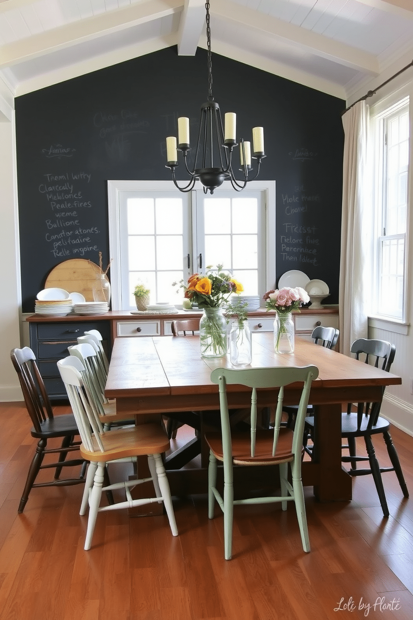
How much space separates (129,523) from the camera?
2816 mm

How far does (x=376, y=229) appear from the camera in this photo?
16.4 feet

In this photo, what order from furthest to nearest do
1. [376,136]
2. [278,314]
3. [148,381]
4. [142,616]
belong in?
1. [376,136]
2. [278,314]
3. [148,381]
4. [142,616]

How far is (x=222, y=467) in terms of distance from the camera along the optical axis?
2967mm

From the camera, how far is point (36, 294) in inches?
221

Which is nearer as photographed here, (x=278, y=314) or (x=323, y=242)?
(x=278, y=314)

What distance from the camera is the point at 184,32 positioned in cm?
503

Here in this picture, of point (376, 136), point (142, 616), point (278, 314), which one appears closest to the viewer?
point (142, 616)

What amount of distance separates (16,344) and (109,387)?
3.24 metres

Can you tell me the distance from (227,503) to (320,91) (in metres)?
4.55

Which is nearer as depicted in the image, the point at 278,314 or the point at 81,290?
the point at 278,314

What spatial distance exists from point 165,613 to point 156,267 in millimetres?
3999

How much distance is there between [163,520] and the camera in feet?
9.30

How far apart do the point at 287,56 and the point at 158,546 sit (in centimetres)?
459

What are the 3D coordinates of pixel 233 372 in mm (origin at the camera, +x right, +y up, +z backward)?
(112, -258, -2330)

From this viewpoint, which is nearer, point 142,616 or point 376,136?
point 142,616

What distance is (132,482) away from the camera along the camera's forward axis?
2727mm

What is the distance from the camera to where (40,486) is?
3.07 meters

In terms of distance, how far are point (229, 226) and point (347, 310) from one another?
148cm

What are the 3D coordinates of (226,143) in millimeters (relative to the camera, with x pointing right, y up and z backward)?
(108, 894, -3031)

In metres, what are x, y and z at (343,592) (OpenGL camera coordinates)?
(0.53, -1.08, -2.16)

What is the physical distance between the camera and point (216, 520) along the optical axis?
2.81 meters

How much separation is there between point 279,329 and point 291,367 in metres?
1.02
